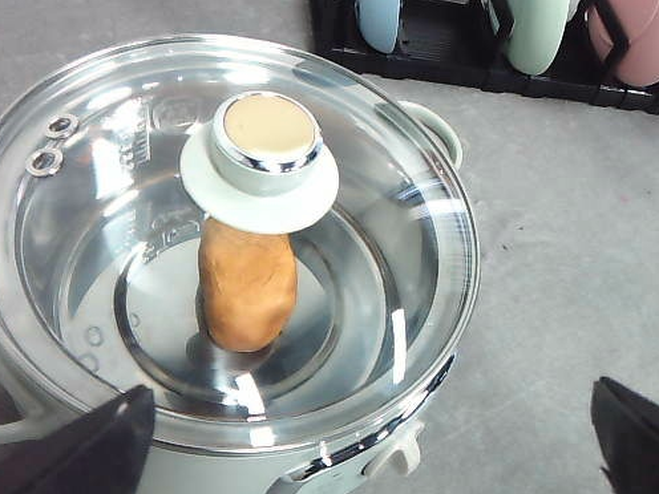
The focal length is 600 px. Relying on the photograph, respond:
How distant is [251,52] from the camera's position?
372 millimetres

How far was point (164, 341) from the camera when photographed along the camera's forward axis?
1.223 feet

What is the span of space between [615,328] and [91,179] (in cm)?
40.9

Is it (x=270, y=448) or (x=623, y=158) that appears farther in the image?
(x=623, y=158)

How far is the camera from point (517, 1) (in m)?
0.569

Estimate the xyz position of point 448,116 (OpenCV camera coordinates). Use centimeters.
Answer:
(11.8, -13.0, 59.4)

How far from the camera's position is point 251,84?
1.242ft

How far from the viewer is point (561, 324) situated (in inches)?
18.85

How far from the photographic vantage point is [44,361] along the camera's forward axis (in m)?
0.249

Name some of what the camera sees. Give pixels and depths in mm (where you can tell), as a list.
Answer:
- closed glass lid (379, 239)
- steamer (207, 294): 335 mm
- potato (247, 282): 324 mm

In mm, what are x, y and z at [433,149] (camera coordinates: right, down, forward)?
(64, -60, 365)

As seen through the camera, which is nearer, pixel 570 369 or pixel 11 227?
pixel 11 227

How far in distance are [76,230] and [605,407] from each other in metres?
0.306

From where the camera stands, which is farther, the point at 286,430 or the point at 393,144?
the point at 393,144

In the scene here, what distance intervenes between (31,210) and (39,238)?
0.64 inches

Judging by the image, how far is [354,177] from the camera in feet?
1.323

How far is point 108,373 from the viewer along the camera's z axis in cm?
34.7

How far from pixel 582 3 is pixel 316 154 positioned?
547 millimetres
